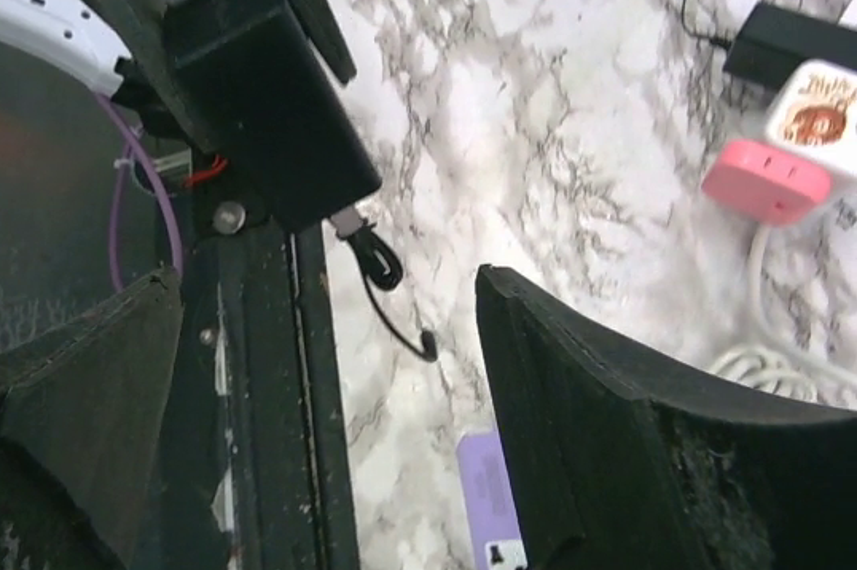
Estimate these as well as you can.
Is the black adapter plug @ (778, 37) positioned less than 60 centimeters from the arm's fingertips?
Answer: Yes.
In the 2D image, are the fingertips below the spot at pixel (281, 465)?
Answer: No.
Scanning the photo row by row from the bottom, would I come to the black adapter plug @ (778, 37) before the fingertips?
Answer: No.
